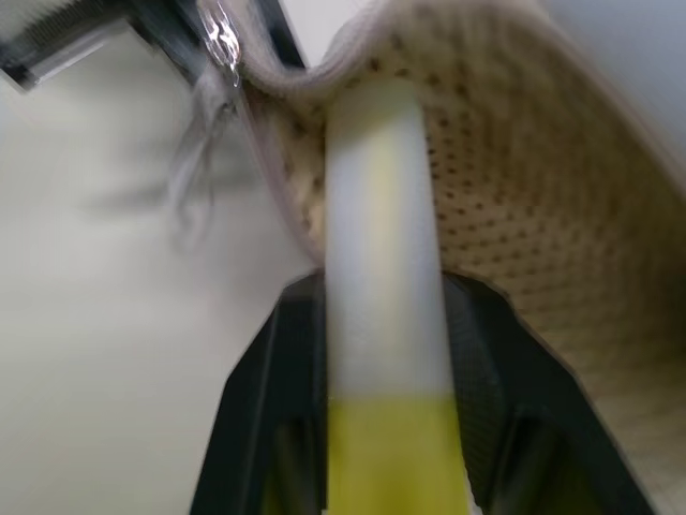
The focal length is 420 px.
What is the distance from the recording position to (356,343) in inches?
3.07

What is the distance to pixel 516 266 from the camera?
0.403 feet

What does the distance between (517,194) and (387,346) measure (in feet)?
0.236

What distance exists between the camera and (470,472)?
71 mm

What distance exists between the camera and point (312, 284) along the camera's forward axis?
0.085 m

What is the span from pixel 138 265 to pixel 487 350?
148mm

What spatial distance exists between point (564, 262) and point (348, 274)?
84mm

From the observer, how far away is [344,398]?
0.247ft

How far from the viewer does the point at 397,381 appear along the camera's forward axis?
7.4 centimetres

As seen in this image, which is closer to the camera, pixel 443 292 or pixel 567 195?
pixel 443 292

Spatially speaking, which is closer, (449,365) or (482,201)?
(449,365)

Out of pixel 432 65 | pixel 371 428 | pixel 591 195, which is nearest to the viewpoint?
pixel 371 428

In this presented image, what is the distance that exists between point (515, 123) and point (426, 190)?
0.040 metres

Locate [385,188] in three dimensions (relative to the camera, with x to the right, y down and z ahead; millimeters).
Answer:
(10, -14, 87)

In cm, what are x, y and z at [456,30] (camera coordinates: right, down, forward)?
(2.4, -4.7, 8.6)

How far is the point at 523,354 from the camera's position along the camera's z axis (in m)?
0.064

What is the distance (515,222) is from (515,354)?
69 millimetres

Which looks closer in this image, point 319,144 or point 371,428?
point 371,428

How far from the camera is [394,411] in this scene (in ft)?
0.238

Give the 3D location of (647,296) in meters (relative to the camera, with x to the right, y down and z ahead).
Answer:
(0.094, 0.012, 0.126)

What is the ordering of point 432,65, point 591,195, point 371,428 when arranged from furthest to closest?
point 591,195 > point 432,65 > point 371,428

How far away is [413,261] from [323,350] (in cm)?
2.7

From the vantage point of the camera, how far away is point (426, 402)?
74 mm
